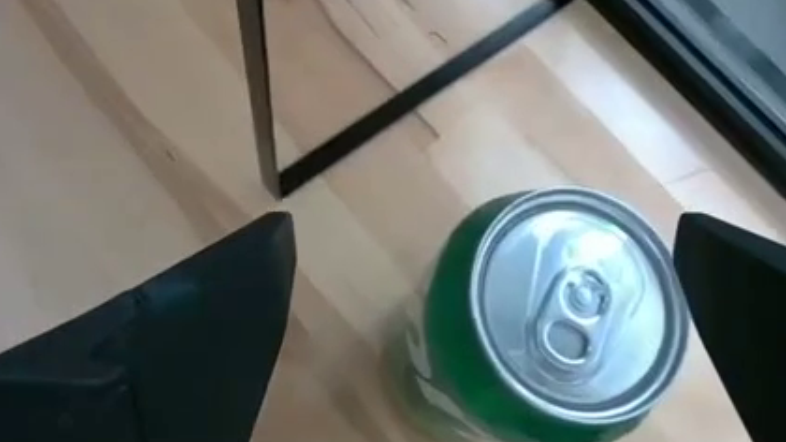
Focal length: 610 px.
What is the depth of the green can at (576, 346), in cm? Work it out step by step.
True size ≈ 5.8 cm
Edge pixels: (434, 268), (662, 394)
Size in pixels = √((662 − 434)² + (394 − 268)²) = 260 px
Distance = focal length × true size ÷ size in pixels = 610 × 5.8 ÷ 260 = 13.6 cm
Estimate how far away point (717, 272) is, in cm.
9.3
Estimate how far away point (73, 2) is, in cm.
27.4
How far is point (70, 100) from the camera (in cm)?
25.5
